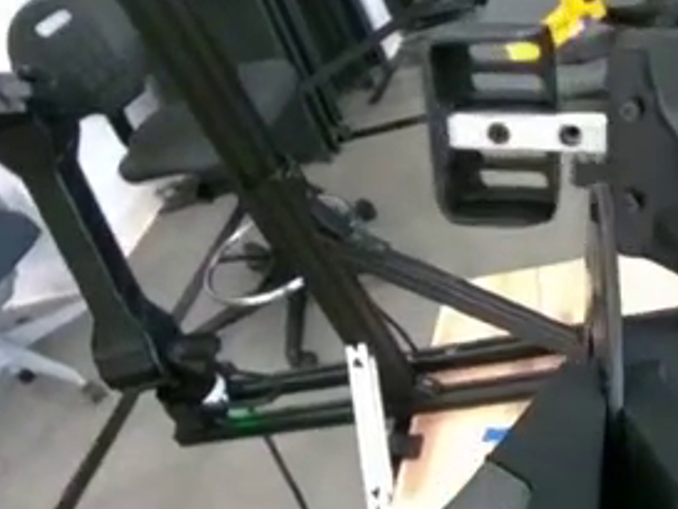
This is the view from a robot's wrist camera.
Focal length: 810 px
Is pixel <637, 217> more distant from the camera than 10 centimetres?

yes

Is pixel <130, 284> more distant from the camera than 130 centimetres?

no

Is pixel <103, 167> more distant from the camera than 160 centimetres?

yes

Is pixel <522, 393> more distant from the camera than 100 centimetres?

no

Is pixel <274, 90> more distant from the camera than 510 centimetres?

no

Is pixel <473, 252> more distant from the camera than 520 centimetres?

no

